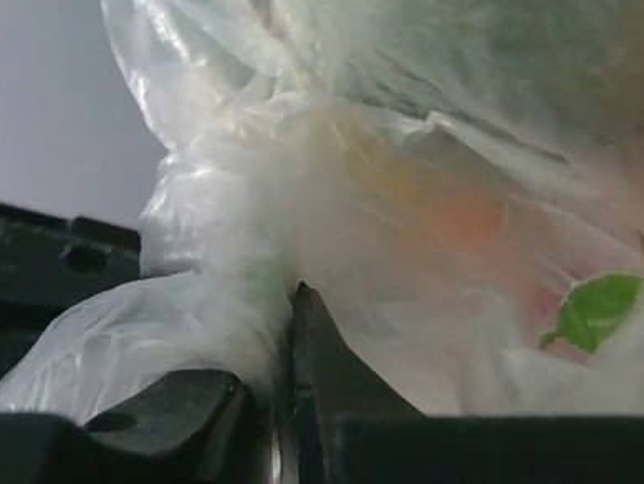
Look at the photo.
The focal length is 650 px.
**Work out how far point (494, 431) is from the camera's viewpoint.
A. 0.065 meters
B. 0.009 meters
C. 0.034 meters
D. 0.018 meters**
C

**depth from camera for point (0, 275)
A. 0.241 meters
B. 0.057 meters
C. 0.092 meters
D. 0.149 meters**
D

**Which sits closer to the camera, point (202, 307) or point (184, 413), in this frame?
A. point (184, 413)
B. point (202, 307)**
A

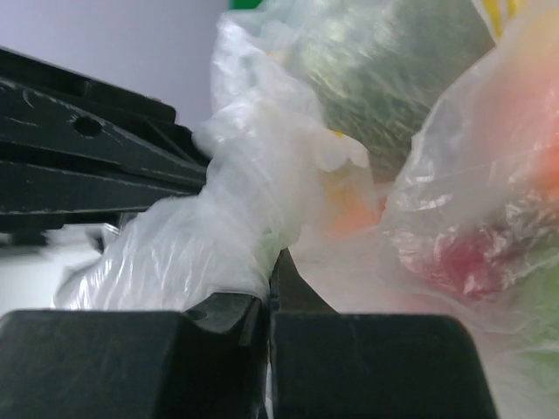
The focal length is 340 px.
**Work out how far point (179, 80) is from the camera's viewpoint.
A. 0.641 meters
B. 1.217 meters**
A

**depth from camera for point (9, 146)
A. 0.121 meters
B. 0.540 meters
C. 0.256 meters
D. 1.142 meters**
A

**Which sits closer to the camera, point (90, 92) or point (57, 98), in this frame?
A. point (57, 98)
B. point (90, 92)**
A

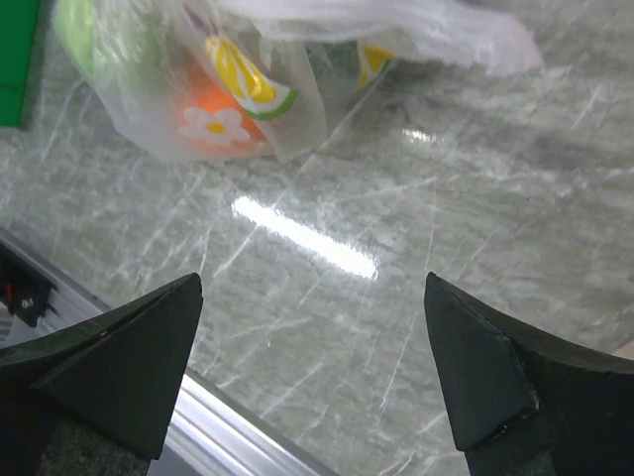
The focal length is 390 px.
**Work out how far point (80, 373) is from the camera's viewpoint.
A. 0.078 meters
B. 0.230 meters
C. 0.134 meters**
A

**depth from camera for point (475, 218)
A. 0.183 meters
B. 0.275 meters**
B

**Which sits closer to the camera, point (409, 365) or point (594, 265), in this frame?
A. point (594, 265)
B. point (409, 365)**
A

